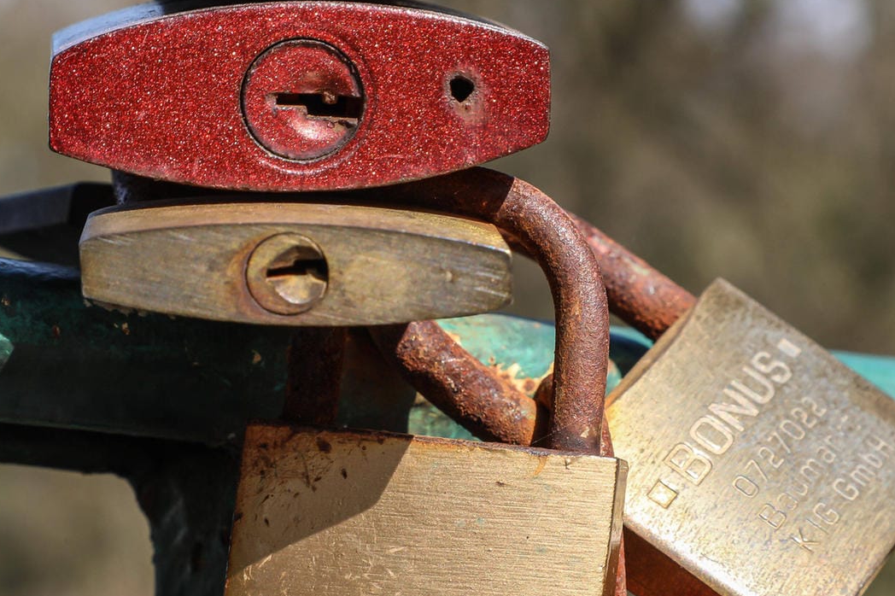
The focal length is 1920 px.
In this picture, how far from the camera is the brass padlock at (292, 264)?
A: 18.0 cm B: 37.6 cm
A
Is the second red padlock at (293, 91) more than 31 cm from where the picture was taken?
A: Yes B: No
B
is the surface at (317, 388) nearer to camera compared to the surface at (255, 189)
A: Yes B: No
B
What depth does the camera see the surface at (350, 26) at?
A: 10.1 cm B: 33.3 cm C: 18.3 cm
C
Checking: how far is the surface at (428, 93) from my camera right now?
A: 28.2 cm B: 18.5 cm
B
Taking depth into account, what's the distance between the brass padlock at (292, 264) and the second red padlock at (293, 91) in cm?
1.7 cm
